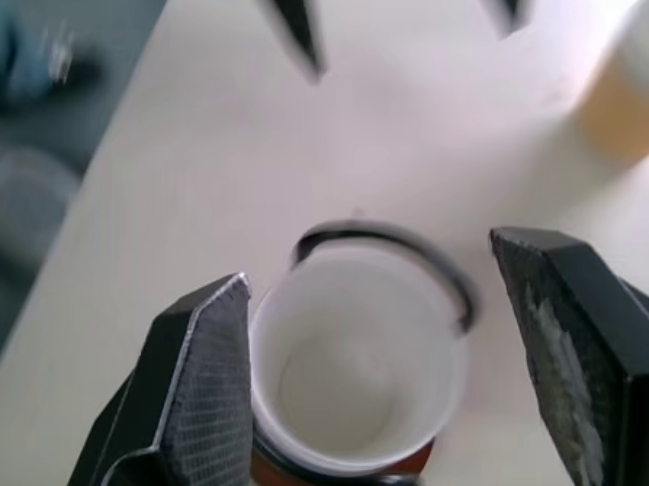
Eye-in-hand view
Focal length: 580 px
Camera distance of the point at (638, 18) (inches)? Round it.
12 in
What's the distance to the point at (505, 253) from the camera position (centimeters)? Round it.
10 cm
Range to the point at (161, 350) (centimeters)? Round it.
7 cm
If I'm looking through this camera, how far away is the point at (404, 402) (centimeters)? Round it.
26 cm
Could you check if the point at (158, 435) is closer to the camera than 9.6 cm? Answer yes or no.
yes
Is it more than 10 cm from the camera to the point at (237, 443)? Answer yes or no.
no
